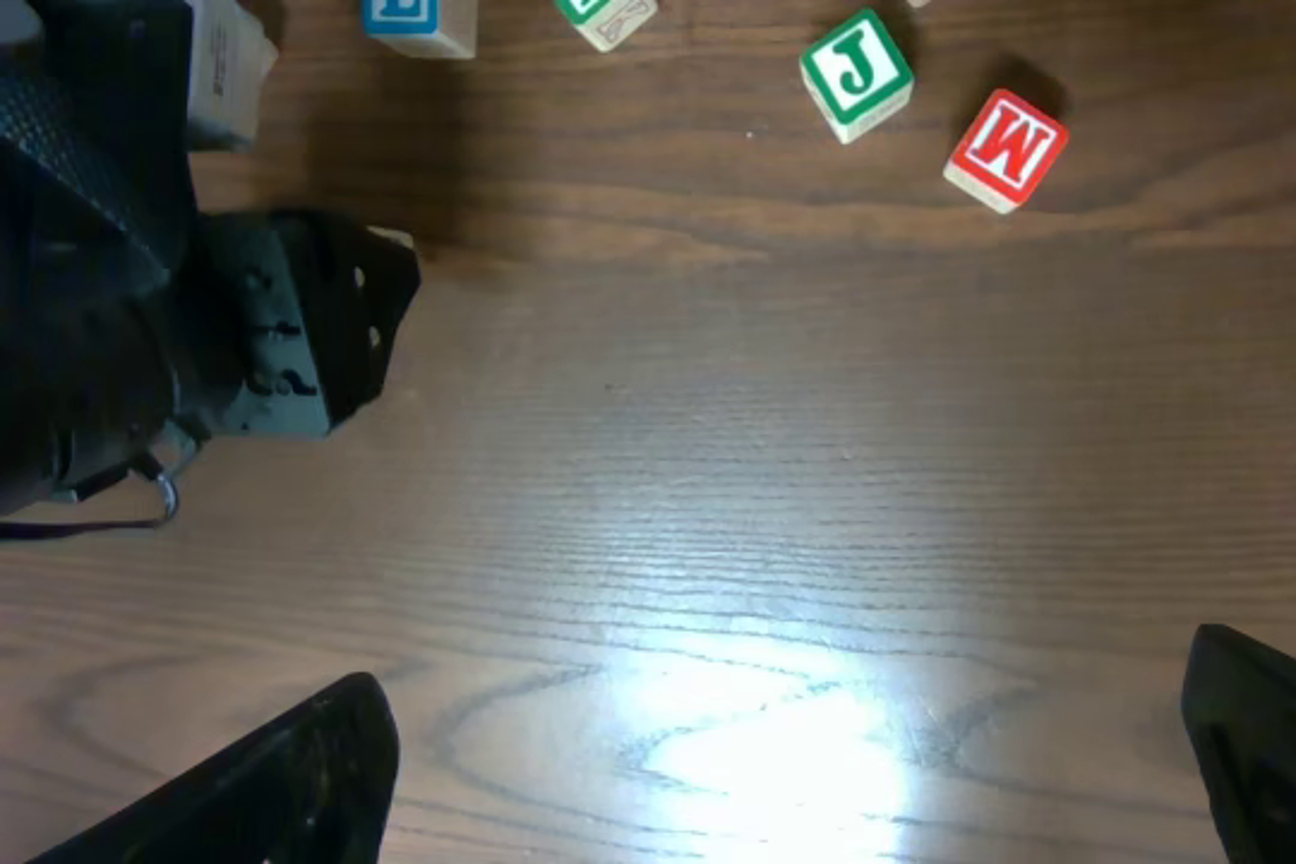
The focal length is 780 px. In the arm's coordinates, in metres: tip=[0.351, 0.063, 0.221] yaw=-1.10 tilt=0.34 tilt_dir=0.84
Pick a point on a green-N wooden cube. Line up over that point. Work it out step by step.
Green-N wooden cube: at (855, 70)
Spot straight below the gripper: (833, 453)
Error right in the image ≈ 0.006 m
Error up in the image ≈ 0.139 m
Image right, in the arm's axes = (cos(yaw), sin(yaw)) = (cos(-1.10), sin(-1.10)) = (0.454, -0.891)
Image up, in the arm's axes = (-sin(yaw), cos(yaw)) = (0.891, 0.454)
Move = error right * image right + error up * image up = 0.006 * (0.454, -0.891) + 0.139 * (0.891, 0.454) = (0.127, 0.058) m
New position = tip + move = (0.351, 0.063) + (0.127, 0.058) = (0.478, 0.121) m
Length of the move = sqrt(0.127^2 + 0.058^2) = 0.140 m
Lined up already (within 0.02 m)? 0.140 >= 0.02, so no
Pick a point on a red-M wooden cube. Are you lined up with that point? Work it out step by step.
Red-M wooden cube: at (1011, 147)
Spot straight below the gripper: (833, 453)
Error right in the image ≈ 0.060 m
Error up in the image ≈ 0.113 m
Image right, in the arm's axes = (cos(yaw), sin(yaw)) = (cos(-1.10), sin(-1.10)) = (0.454, -0.891)
Image up, in the arm's axes = (-sin(yaw), cos(yaw)) = (0.891, 0.454)
Move = error right * image right + error up * image up = 0.060 * (0.454, -0.891) + 0.113 * (0.891, 0.454) = (0.128, -0.002) m
New position = tip + move = (0.351, 0.063) + (0.128, -0.002) = (0.479, 0.061) m
Length of the move = sqrt(0.128^2 + (-0.002)^2) = 0.128 m
Lined up (within 0.02 m)? 0.128 >= 0.02, so no
